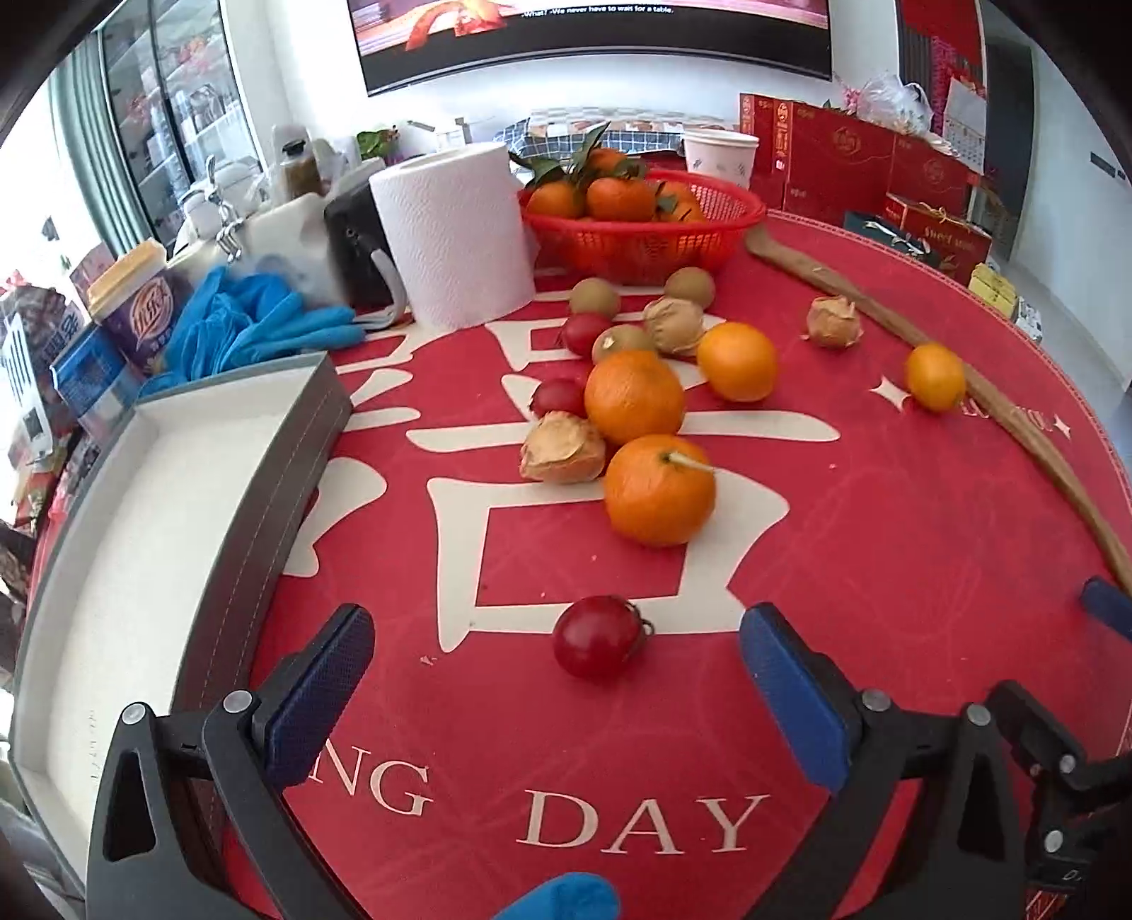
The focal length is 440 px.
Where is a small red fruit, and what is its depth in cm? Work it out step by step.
Location: (599, 634)
Endpoints: (568, 672), (625, 600)
Apparent size = sqrt((625 - 568)^2 + (672 - 600)^2) = 92 px
Real size ≈ 2.4 cm
Distance = focal length * real size / apparent size = 440 * 2.4 / 92 = 11.5 cm
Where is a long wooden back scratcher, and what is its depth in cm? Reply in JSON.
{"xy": [796, 263], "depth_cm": 24.3}
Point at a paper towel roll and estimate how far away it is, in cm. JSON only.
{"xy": [450, 206], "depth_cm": 17.8}
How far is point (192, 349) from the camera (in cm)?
22.0
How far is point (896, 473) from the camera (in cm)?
14.1
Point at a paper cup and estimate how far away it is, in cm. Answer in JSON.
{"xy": [721, 154], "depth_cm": 26.8}
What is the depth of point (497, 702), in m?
0.112
